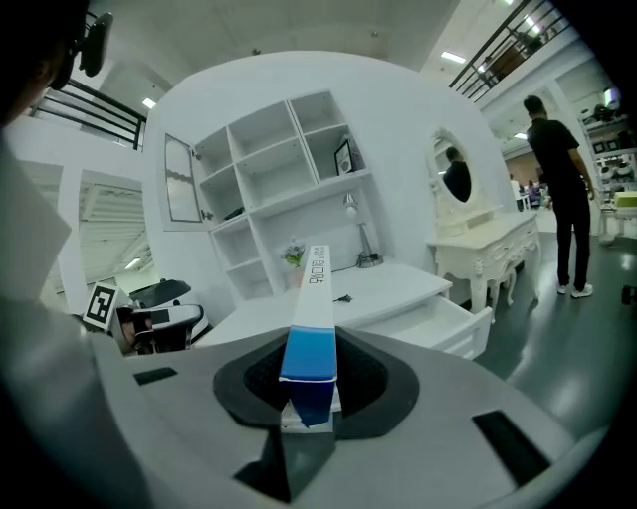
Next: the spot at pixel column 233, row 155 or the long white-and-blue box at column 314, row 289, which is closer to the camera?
The long white-and-blue box at column 314, row 289 is closer.
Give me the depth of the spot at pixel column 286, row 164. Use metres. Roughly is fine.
0.94 m from the camera.
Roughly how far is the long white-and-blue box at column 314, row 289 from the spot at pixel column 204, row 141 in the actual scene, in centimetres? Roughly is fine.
Straight line: 125 cm.
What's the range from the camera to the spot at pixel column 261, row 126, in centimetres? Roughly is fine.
I'd say 82 cm.
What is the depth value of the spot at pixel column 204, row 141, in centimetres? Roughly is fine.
It's about 73 cm away.
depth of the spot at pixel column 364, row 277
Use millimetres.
It's 715 mm away.
